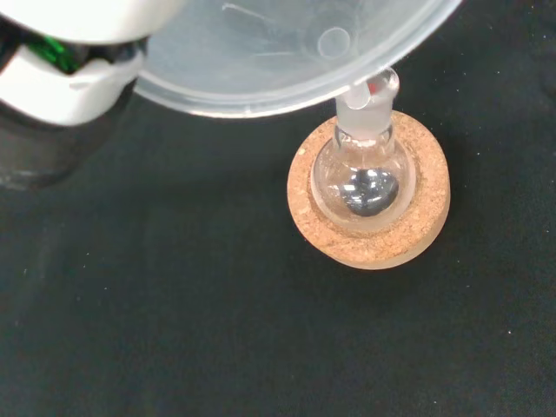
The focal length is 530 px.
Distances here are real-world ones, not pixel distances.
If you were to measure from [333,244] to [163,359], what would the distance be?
122mm

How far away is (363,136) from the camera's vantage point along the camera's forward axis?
212 mm

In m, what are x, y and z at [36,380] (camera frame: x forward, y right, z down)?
(0.323, -0.147, 0.103)

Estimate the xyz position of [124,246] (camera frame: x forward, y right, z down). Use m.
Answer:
(0.326, -0.095, 0.023)

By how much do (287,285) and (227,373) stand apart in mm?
58

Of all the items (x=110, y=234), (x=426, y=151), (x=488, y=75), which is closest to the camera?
(x=426, y=151)

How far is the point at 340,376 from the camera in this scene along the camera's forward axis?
26.9 centimetres

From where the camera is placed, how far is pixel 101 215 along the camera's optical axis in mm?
337

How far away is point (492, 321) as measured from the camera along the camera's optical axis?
0.254m

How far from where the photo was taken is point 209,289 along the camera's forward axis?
0.991 feet

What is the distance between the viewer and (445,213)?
10.12 inches

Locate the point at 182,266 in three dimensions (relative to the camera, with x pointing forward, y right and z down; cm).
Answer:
(31.1, -5.8, 3.3)

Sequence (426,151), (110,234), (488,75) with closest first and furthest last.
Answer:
(426,151)
(488,75)
(110,234)

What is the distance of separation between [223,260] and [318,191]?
0.259 ft

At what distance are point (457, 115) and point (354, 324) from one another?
12.3 centimetres

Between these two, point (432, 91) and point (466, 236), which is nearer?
point (466, 236)

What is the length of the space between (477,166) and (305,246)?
0.098 meters

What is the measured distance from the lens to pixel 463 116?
0.281 meters

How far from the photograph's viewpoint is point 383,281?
273 mm

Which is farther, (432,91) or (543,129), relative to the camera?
(432,91)

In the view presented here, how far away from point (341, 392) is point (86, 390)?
15.0 centimetres

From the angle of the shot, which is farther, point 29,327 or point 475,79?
point 29,327

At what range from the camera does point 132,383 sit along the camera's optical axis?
30.3cm
